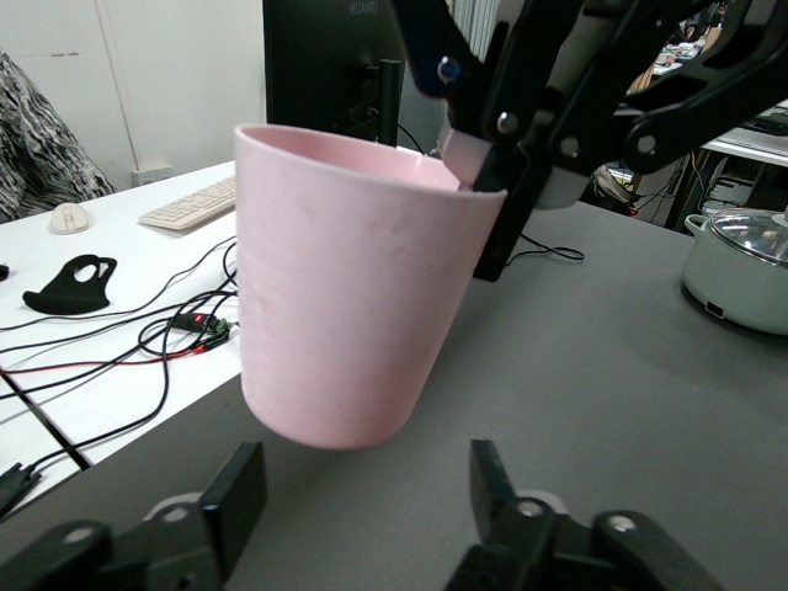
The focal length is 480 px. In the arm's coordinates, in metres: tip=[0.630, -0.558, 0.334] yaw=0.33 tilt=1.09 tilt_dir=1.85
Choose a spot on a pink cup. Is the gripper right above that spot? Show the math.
Pink cup: at (362, 239)
Spot straight below the gripper: (368, 481)
Offset right in the picture ≈ -0.004 m
Offset up in the picture ≈ 0.001 m
Picture right, in the arm's axes = (cos(yaw), sin(yaw)) = (cos(0.33), sin(0.33)) = (0.946, 0.324)
Picture up, in the arm's axes = (-sin(yaw), cos(yaw)) = (-0.324, 0.946)
Move = offset right × picture right + offset up × picture up = -0.004 × (0.946, 0.324) + 0.001 × (-0.324, 0.946) = (-0.004, 0.000) m
Target = tip + move = (0.630, -0.558) + (-0.004, 0.000) = (0.626, -0.558) m
Length of the move = √((-0.004)² + 0.000²) = 0.004 m
Lined up (within 0.02 m)? 0.004 < 0.02, so yes
